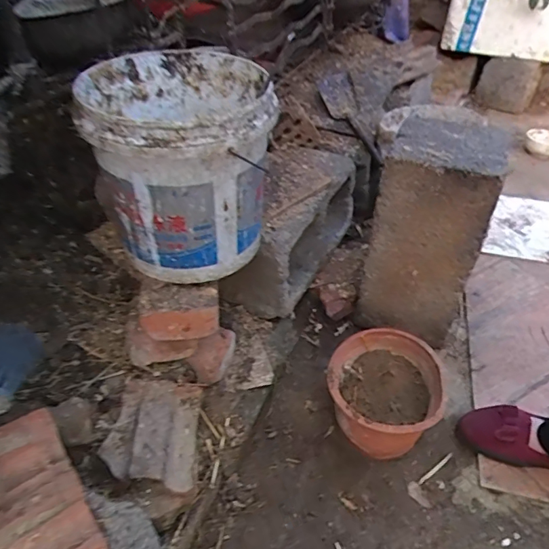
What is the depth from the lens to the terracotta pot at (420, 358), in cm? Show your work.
Edges: (384, 327), (384, 459)
True size parallel to the image plane ≈ 21.7 cm
Size in the image = 459 - 327 = 132 px
Focal length ≈ 470 px
Depth = focal length · true size / size in the image = 470 · 21.7 / 132 = 77.3 cm
